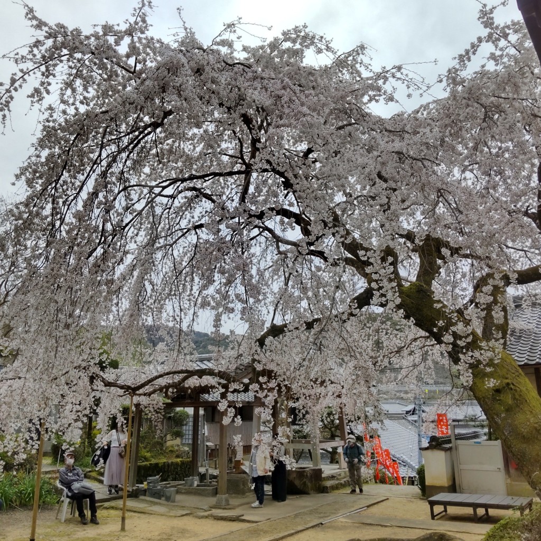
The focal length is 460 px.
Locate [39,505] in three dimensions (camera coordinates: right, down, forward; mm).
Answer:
(-4450, 4531, 8828)

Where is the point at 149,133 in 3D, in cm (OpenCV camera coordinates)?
(-116, -132, 440)

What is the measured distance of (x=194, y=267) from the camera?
212 inches

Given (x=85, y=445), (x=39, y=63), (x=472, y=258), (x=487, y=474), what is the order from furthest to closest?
(x=85, y=445) > (x=487, y=474) > (x=472, y=258) > (x=39, y=63)

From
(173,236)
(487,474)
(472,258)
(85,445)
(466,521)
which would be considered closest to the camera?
(472,258)

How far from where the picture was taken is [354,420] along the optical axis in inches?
361

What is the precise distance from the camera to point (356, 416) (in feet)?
28.2

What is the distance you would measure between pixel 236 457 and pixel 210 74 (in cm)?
1053

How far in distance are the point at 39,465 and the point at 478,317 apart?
562cm

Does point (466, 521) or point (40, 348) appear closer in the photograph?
point (40, 348)

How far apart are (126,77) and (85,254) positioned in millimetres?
1825

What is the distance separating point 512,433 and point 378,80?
369 centimetres

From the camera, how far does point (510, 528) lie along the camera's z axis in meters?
4.31

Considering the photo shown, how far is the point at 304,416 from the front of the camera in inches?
470

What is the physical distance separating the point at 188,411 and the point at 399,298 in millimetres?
14767

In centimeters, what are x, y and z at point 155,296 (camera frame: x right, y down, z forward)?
(-146, 33, 581)

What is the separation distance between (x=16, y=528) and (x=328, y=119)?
7.84 m

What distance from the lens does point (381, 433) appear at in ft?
74.1

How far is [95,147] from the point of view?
431cm

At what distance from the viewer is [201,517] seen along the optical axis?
825 centimetres

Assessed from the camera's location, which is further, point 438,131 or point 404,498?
point 404,498

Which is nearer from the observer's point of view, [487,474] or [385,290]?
[385,290]

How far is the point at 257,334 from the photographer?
4.98 metres
